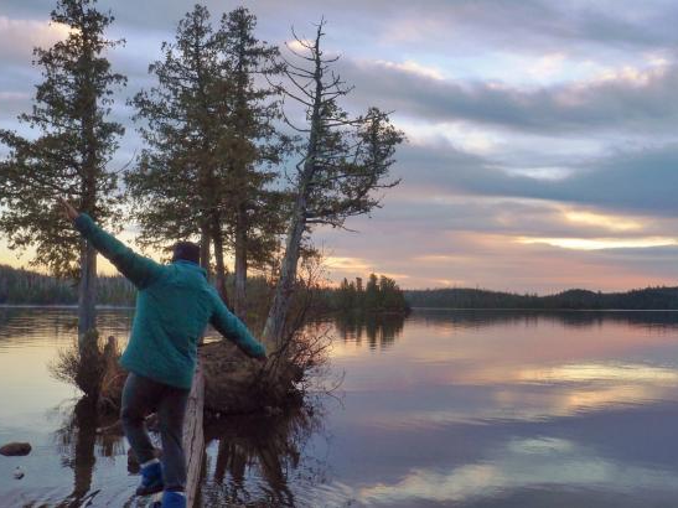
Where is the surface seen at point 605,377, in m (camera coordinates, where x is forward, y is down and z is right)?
(36.53, 5.97, 12.89)

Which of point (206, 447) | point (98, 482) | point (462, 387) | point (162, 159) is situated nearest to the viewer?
point (98, 482)

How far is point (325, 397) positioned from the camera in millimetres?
27252

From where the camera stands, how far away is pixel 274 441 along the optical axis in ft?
59.7

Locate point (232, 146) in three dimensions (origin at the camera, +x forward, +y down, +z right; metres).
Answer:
(36.38, -5.28, -5.25)

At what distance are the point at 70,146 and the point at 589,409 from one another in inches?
910

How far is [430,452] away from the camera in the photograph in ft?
59.2

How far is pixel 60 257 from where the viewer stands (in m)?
32.8

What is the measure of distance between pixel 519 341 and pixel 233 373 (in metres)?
48.1

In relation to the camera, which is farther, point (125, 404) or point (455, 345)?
point (455, 345)

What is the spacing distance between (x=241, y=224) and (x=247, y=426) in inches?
781

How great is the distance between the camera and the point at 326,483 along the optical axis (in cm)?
1431

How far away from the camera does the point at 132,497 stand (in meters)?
12.1

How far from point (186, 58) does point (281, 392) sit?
22956 millimetres

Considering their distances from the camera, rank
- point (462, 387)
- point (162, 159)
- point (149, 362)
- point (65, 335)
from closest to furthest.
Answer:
point (149, 362) → point (462, 387) → point (162, 159) → point (65, 335)

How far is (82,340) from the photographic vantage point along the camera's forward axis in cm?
2428

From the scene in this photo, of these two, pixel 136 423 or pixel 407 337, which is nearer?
pixel 136 423

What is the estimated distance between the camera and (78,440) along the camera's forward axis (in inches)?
697

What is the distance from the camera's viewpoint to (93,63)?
31.7 metres

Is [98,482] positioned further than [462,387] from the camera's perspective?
No

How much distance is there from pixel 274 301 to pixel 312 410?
15.3 feet

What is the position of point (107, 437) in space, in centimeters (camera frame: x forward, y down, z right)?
(1794, 450, -567)

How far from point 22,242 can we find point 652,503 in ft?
88.8
